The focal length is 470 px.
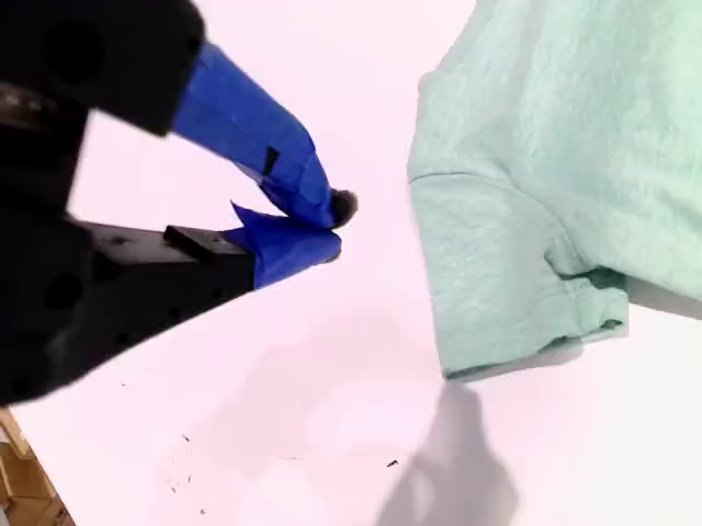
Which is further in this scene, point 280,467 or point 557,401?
point 280,467

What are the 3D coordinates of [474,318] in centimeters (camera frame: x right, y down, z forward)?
(3.6, 2.6, 16.9)

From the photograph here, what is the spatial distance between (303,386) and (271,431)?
0.03 m

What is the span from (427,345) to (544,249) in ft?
0.19

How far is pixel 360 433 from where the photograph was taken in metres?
0.19

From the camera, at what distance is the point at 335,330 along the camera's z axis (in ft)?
0.69

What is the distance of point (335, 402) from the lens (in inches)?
7.84

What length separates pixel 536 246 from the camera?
0.16m

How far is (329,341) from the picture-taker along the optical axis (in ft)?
0.69

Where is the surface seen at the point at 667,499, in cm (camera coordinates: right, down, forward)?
(7.6, 7.0, 12.6)

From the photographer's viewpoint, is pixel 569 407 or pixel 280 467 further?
pixel 280 467

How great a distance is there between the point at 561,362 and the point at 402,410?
6.3cm

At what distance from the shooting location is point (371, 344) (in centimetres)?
19.7

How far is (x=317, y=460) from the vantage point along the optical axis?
196mm

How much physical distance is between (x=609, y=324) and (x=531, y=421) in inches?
1.63

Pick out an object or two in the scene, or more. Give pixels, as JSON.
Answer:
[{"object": "tshirt", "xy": [548, 164]}]

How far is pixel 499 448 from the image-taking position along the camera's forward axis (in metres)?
0.15
